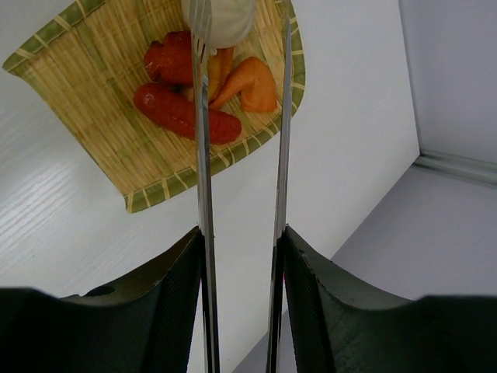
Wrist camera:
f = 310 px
hand lined up w/ the woven tray located at x=81, y=62 to within 5 centimetres? (yes/no) Answer: no
What's the z-distance of the woven tray located at x=81, y=62 from the camera, in cm? Roughly is fine. Write numbers in words. Answer: twenty centimetres
